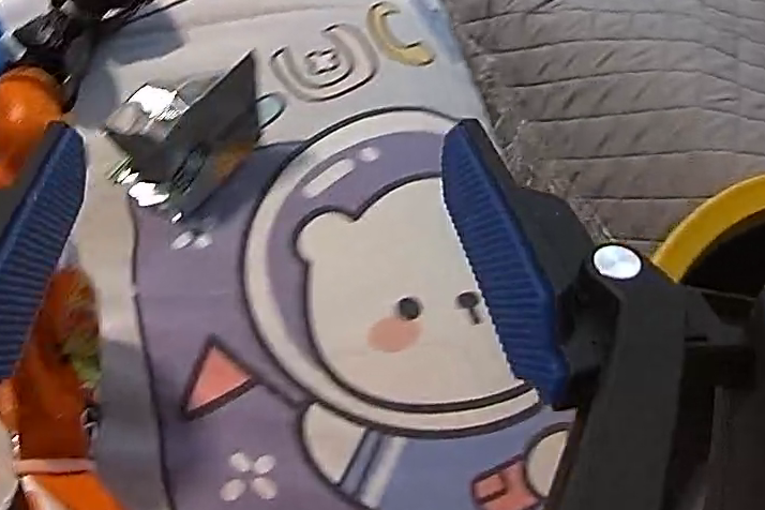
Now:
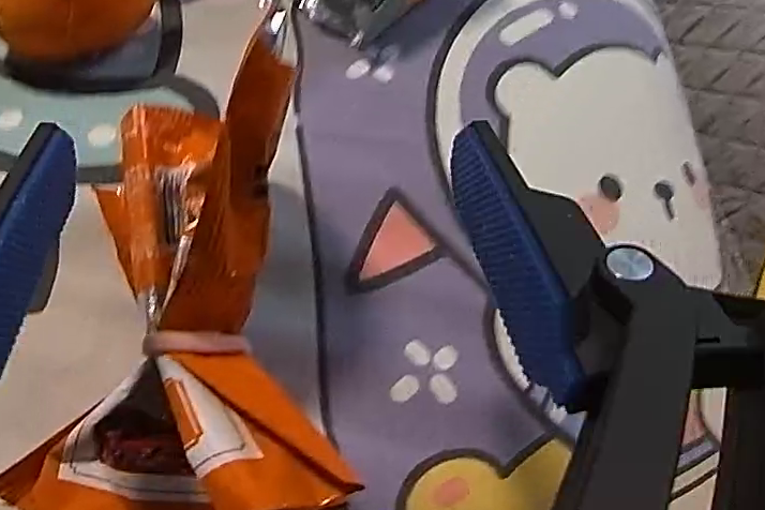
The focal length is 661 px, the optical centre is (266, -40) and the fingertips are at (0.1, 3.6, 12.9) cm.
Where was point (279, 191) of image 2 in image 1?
[119, 347]
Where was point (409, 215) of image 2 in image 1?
[225, 356]
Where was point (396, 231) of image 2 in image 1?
[216, 370]
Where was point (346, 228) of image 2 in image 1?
[177, 371]
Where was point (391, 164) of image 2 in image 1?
[210, 316]
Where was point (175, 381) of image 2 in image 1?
[31, 493]
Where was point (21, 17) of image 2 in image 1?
out of view
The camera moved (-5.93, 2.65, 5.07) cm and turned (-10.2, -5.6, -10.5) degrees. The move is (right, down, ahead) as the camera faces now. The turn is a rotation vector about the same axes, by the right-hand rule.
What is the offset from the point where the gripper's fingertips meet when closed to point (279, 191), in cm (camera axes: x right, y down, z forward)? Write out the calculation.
Match in image 1: (119, 347)
Lens distortion: too large to triangulate
Estimated depth ≈ 19.7 cm
Right of the camera ≈ 0.4 cm
Down from the camera ≈ 7.2 cm
Offset = (right, down, depth) - fingertips = (0.4, 7.2, 19.7) - (0.1, 3.6, 12.9) = (0.3, 3.6, 6.8) cm
If I closed now, would that point be between the fingertips? no
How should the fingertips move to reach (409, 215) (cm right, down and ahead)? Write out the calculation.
Match in image 1: (225, 356)
Lens distortion: too large to triangulate
Estimated depth ≈ 18.7 cm
Right of the camera ≈ 4.4 cm
Down from the camera ≈ 7.8 cm
Offset = (right, down, depth) - fingertips = (4.4, 7.8, 18.7) - (0.1, 3.6, 12.9) = (4.3, 4.2, 5.8) cm
If I closed now, would that point be between the fingertips? no
